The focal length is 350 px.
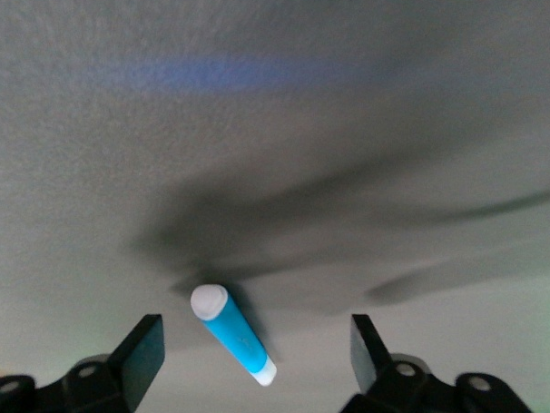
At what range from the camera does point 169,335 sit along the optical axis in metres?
0.187

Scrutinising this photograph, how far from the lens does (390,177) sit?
0.090m

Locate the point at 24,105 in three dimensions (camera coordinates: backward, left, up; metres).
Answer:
(-0.073, 0.053, 0.021)

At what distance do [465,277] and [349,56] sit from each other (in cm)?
10.4

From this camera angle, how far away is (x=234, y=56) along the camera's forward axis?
6.5cm

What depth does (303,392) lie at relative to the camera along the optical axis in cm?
30.0

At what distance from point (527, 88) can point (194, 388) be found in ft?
1.022

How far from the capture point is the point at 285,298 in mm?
148

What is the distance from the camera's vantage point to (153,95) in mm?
71

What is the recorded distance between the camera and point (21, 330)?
0.185m

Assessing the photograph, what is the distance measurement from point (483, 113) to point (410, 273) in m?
0.072

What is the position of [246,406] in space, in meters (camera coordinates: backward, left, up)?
(-0.356, 0.029, -0.204)

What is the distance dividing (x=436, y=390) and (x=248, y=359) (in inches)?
3.90

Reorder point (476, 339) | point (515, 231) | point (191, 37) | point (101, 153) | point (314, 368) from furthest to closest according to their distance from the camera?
point (314, 368) → point (476, 339) → point (515, 231) → point (101, 153) → point (191, 37)

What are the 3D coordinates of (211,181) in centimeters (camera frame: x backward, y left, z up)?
(-9.2, 1.6, 0.6)

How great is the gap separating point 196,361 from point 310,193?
7.04 inches

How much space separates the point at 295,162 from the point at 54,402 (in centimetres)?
10.0

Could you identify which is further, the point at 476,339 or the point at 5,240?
the point at 476,339

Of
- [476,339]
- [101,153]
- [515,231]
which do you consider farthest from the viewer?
[476,339]

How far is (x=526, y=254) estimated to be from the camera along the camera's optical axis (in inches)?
4.68

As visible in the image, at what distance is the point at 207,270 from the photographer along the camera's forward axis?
13.0 centimetres

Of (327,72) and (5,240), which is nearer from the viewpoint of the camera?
(327,72)

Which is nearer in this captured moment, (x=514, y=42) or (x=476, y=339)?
(x=514, y=42)
